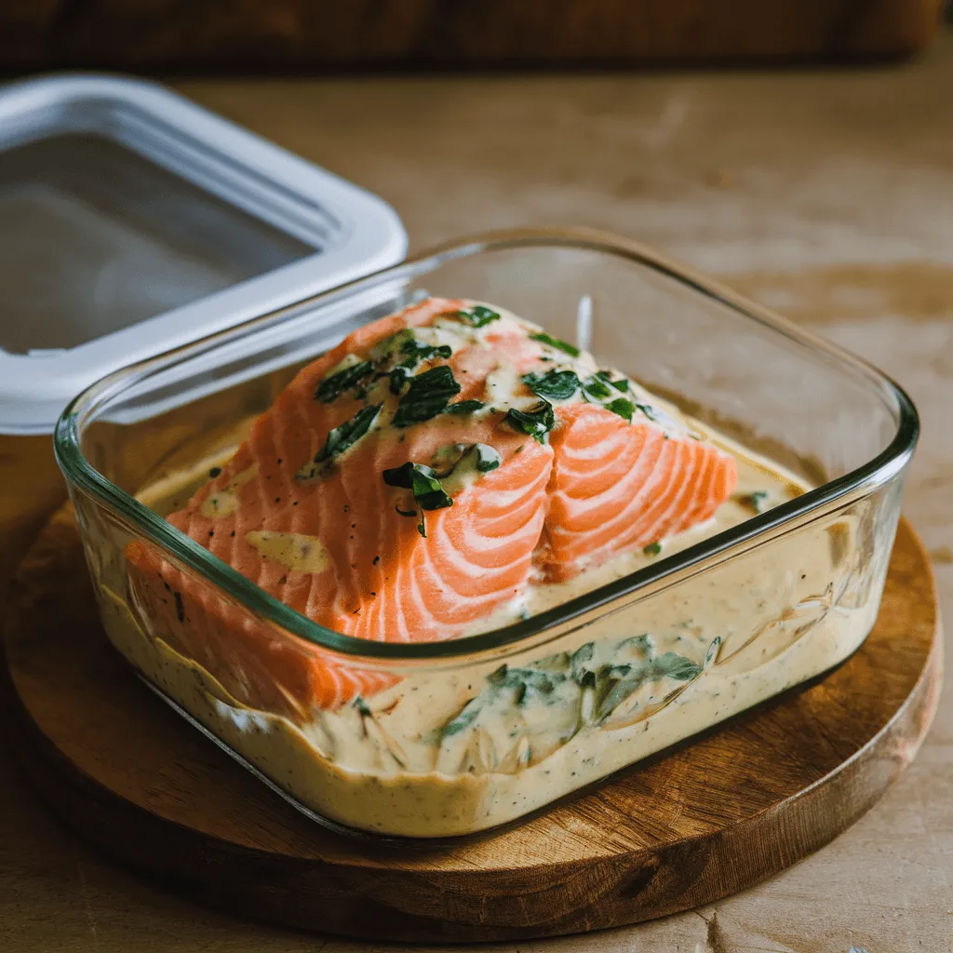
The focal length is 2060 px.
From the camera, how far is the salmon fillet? roughly 45.2 cm
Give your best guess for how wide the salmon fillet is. roughly 7.1 cm
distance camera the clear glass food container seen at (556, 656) roughly 42.3 cm
